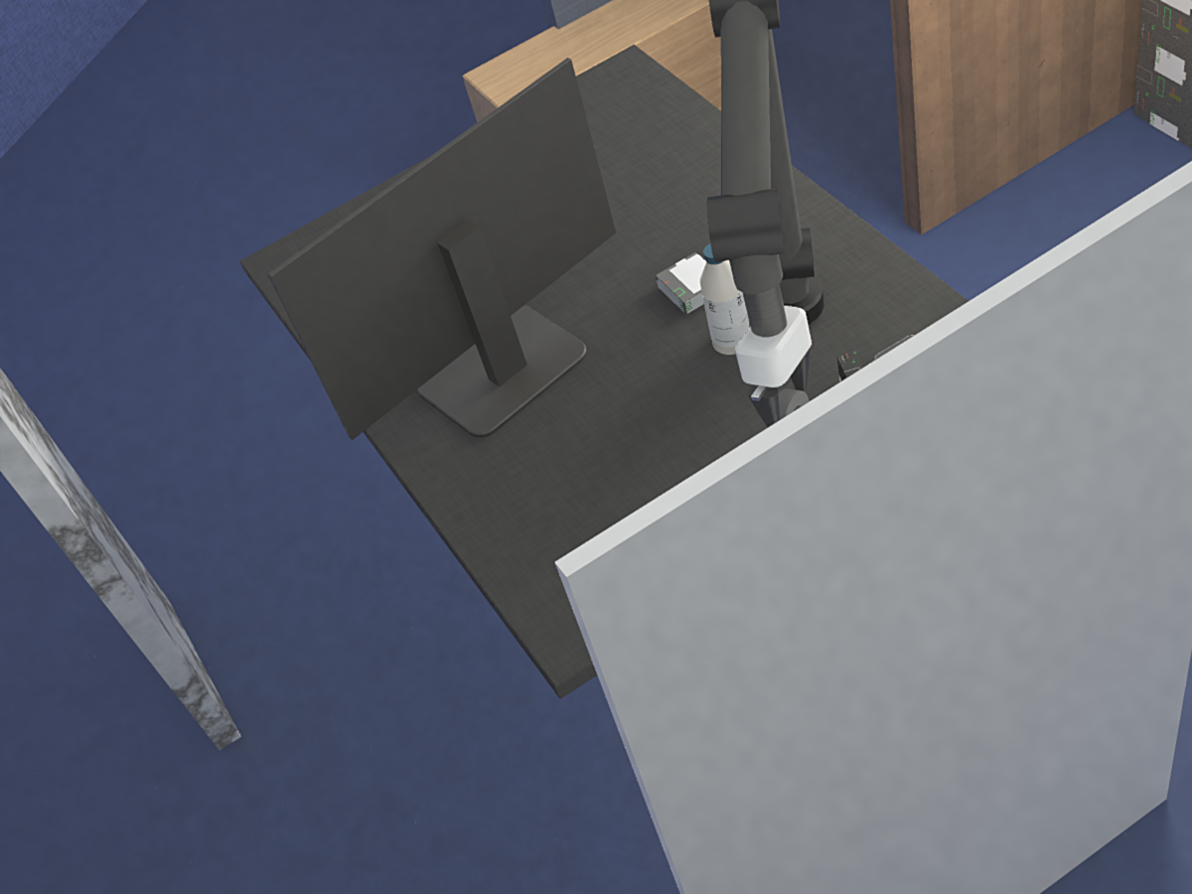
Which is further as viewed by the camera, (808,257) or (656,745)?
(808,257)

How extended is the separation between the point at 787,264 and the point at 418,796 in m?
1.25

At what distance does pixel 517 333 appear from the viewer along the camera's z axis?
2.27 meters

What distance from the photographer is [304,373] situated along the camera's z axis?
3549 millimetres

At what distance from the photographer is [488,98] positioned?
3.50 m

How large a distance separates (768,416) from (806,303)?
1.593ft

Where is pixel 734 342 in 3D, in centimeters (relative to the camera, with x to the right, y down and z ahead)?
(19.5, -14.8, 214.7)

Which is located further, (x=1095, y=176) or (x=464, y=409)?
(x=1095, y=176)

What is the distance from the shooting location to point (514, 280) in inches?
84.83

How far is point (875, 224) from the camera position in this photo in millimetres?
3483

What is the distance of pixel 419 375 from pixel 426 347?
0.146 ft

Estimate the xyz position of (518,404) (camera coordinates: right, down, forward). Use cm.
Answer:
(-11.1, -6.0, 217.3)

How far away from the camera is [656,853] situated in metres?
2.60

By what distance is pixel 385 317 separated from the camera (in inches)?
79.54

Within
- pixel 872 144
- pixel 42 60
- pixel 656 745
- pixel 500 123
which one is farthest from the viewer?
pixel 42 60

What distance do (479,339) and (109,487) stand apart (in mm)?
1621

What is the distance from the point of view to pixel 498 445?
2.14m
